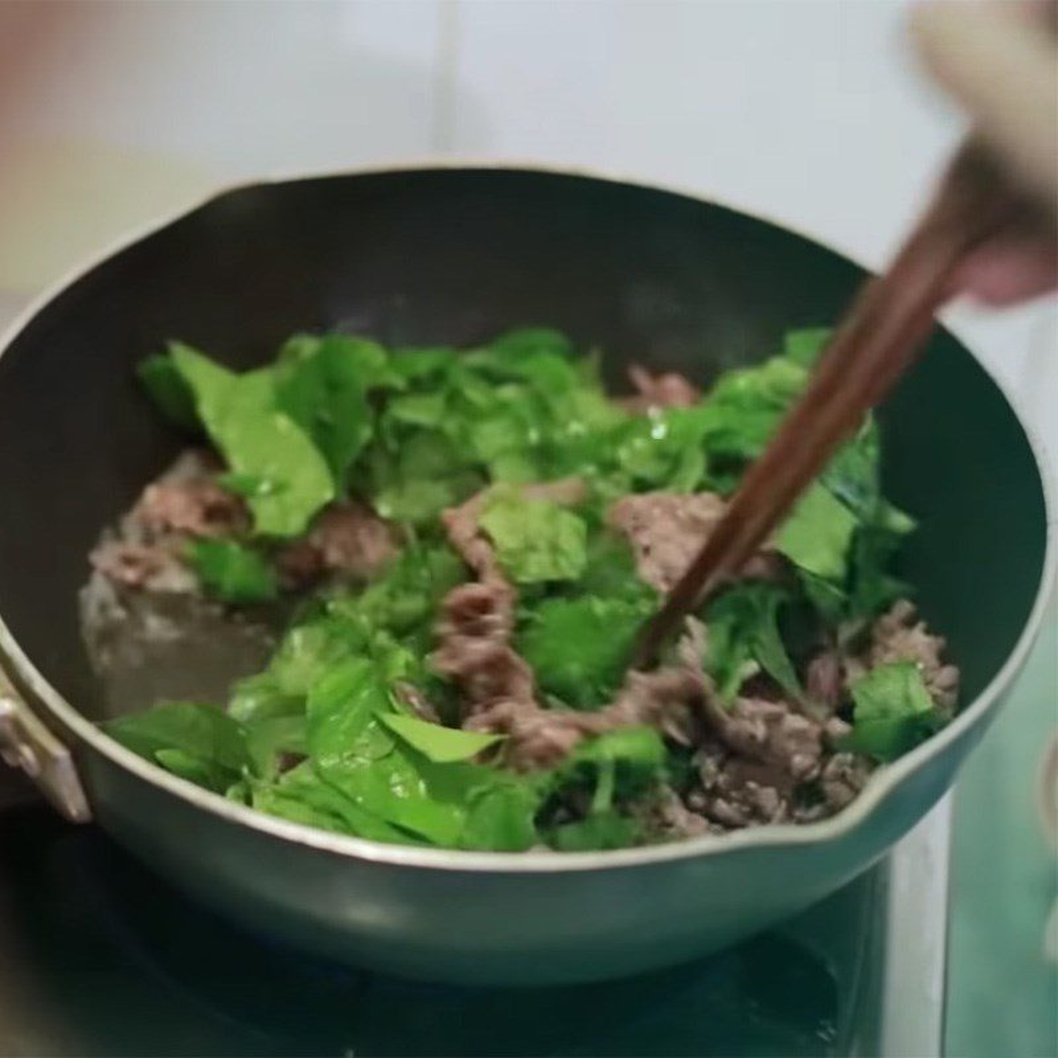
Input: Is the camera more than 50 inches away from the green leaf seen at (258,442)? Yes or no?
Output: no
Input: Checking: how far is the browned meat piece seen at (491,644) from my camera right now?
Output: approximately 23.5 inches
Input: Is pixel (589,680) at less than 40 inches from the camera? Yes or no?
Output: yes
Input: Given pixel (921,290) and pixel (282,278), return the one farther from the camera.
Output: pixel (282,278)
